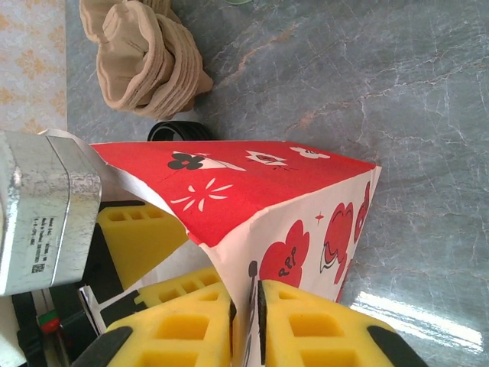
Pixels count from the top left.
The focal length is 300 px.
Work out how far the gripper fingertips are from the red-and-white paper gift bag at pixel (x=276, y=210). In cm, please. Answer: approx. 2.8 cm
